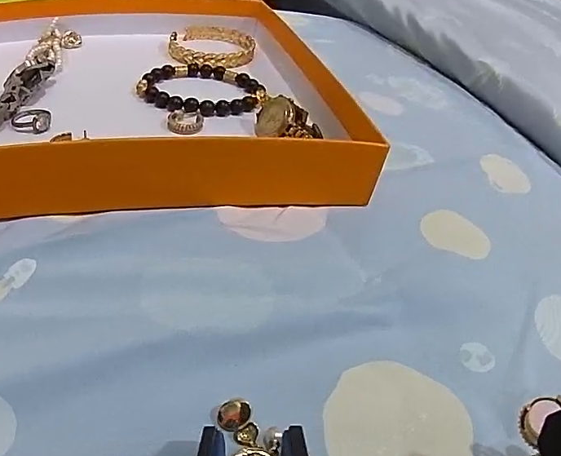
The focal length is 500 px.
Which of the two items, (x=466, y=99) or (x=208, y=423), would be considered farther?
(x=466, y=99)

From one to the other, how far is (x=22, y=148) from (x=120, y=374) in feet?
0.273

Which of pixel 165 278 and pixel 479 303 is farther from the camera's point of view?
pixel 479 303

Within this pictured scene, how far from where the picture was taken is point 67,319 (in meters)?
0.140

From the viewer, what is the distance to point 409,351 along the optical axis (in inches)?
6.24

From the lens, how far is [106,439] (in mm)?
115

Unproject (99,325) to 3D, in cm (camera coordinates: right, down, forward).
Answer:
(-5.4, 2.8, 14.1)

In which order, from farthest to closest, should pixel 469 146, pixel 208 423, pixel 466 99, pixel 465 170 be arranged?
pixel 466 99 > pixel 469 146 > pixel 465 170 > pixel 208 423

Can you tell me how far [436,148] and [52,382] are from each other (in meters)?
0.234

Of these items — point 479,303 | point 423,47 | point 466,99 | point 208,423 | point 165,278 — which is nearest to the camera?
point 208,423

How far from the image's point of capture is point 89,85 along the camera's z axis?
258mm

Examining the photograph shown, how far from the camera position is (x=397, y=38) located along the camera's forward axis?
0.417 meters

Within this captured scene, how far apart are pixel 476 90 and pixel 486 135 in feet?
0.216

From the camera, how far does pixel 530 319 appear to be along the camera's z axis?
0.184m

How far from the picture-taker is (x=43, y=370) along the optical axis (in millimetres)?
125

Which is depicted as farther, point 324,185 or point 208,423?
point 324,185

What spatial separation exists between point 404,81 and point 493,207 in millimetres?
146

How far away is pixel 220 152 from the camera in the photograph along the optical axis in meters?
0.178

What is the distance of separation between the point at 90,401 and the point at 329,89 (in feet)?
0.612

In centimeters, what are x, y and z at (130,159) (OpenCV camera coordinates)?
(-5.1, -2.5, 16.9)

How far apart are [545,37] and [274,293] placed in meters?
0.516

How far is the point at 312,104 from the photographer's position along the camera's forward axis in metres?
0.261

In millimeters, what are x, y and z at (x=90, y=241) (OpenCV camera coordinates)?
(-65, 3, 166)
